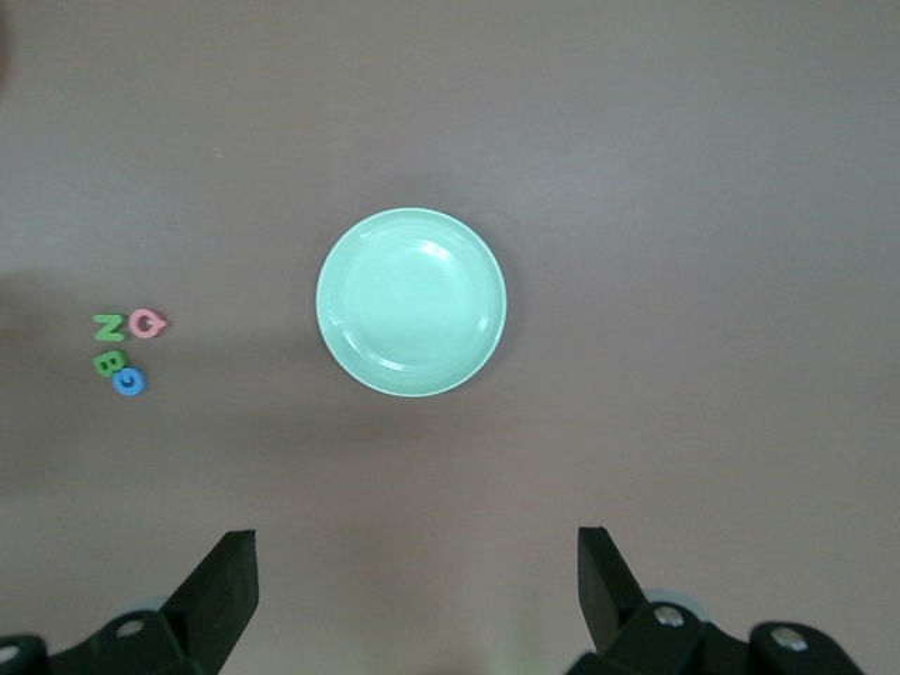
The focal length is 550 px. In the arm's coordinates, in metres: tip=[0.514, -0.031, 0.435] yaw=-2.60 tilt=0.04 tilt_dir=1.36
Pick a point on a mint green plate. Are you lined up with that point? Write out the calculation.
Mint green plate: pixel (411, 301)
Going straight down, the gripper lands at: (451, 335)
Error right in the image ≈ -0.043 m
Error up in the image ≈ 0.037 m
Image right, in the arm's axes = (cos(yaw), sin(yaw)) = (cos(-2.60), sin(-2.60)) = (-0.857, -0.516)
Image up, in the arm's axes = (-sin(yaw), cos(yaw)) = (0.516, -0.857)
Move = error right * image right + error up * image up = -0.043 * (-0.857, -0.516) + 0.037 * (0.516, -0.857) = (0.056, -0.010) m
Goal = tip + move = (0.514, -0.031) + (0.056, -0.010) = (0.570, -0.041) m
Distance to move = sqrt(0.056^2 + (-0.010)^2) = 0.057 m
Lined up (within 0.02 m)? 0.057 >= 0.02, so no
